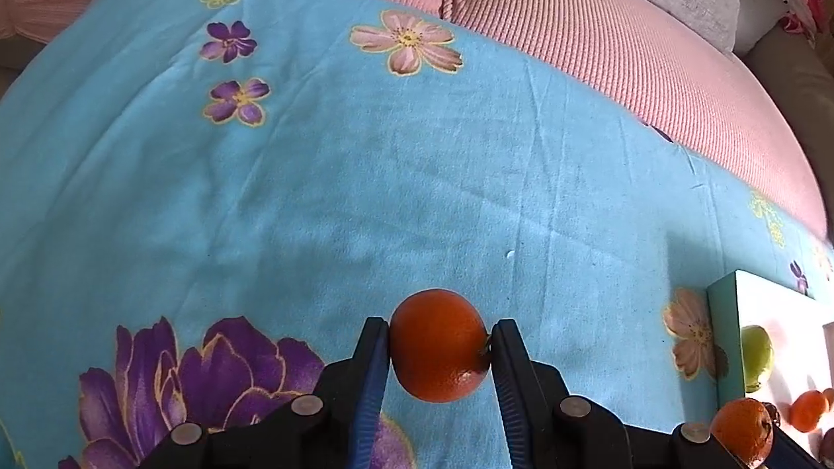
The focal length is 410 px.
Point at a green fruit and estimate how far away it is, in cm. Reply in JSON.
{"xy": [757, 351], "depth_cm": 20.4}
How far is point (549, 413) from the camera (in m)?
0.07
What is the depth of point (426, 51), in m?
0.30
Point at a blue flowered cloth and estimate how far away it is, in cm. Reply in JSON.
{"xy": [235, 163], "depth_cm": 19.9}
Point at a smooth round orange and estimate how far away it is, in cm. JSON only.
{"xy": [437, 336], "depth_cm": 11.1}
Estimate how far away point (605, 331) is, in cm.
22.0
